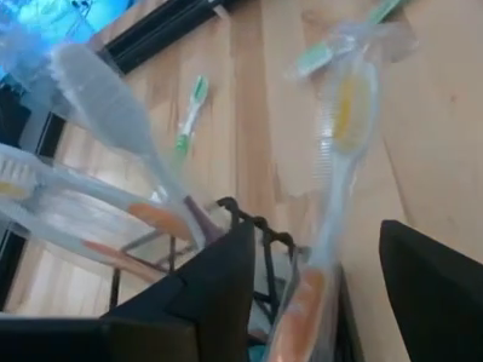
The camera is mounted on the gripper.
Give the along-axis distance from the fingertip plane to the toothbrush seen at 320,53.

About 25.2 centimeters.

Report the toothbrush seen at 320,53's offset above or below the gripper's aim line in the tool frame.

3.3 centimeters up.

